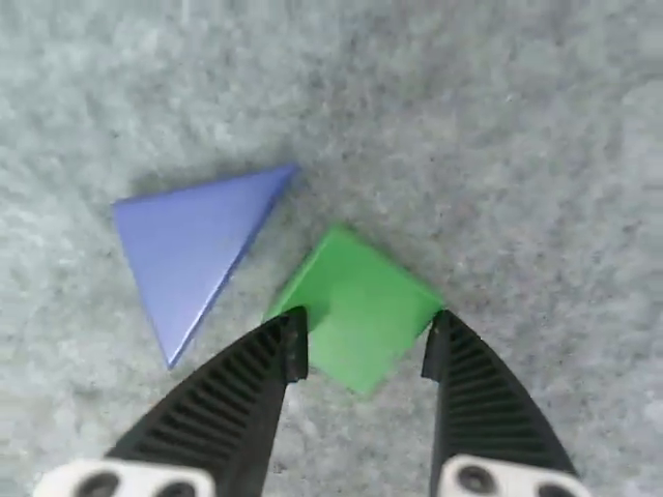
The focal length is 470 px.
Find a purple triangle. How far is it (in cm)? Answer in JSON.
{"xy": [192, 243], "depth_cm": 12.2}
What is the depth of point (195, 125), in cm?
12.0
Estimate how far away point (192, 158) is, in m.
0.12
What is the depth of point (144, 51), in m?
0.12
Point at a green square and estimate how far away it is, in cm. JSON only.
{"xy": [357, 299], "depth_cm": 12.3}
